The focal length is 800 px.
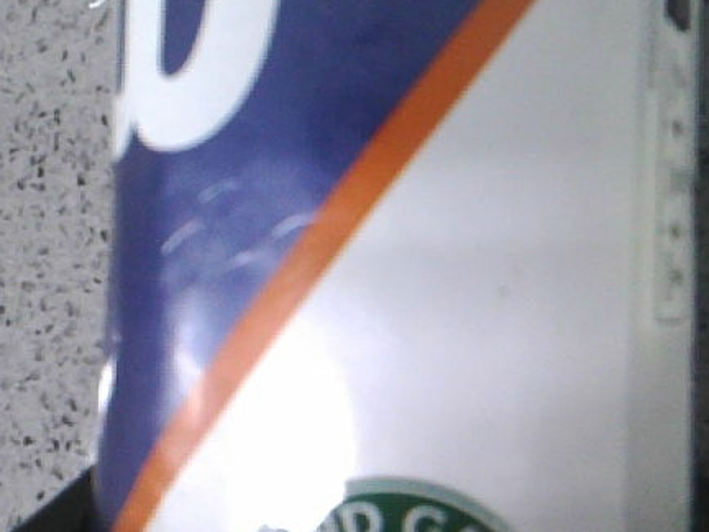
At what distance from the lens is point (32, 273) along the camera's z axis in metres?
0.150

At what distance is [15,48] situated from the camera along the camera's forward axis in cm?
15.4

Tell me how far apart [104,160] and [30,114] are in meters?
0.017

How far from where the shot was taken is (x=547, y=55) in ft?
0.234

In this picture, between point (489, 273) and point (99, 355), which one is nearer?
point (489, 273)

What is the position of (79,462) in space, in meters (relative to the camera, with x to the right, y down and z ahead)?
(-0.049, 0.035, 0.145)

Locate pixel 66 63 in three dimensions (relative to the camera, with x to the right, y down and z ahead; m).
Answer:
(-0.053, -0.038, 0.151)

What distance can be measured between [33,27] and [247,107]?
98 mm

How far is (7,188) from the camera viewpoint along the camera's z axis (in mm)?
152

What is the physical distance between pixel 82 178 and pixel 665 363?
0.113 meters

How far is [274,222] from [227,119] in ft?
0.035

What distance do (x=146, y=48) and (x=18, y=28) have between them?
0.285ft

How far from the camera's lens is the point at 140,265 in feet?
0.260

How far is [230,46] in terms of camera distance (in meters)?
0.074

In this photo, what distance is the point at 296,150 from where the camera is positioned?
0.074 meters

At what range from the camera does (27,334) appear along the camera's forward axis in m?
0.149

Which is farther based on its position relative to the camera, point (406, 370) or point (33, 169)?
point (33, 169)

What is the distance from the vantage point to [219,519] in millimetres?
72

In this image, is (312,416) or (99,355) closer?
(312,416)

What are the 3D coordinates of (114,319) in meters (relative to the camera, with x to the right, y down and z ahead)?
(-0.025, 0.005, 0.083)

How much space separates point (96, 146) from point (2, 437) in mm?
55
